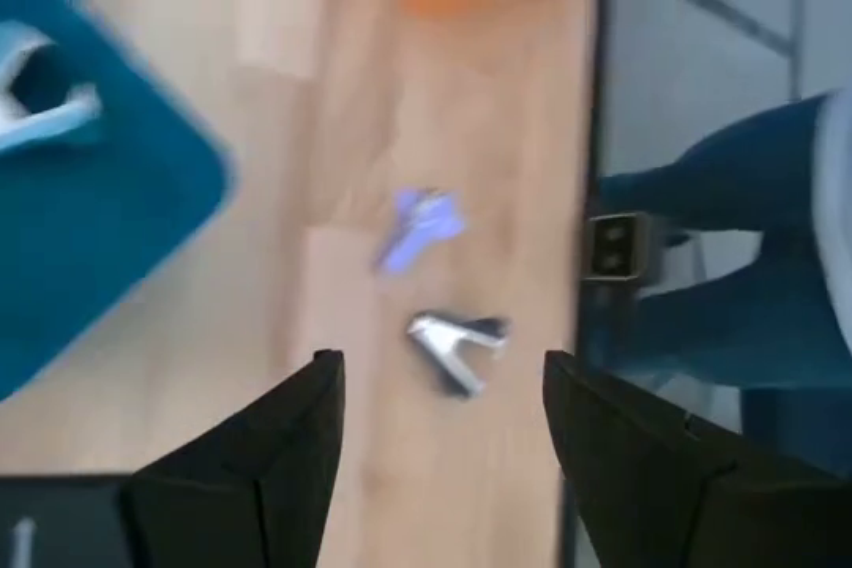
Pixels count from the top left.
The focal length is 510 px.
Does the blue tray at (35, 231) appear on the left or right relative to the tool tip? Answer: left
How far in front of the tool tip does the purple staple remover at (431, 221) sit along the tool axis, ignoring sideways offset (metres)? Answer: 0.172
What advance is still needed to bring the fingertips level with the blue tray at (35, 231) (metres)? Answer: 0.121
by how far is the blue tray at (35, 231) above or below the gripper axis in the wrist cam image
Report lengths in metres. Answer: up 0.003
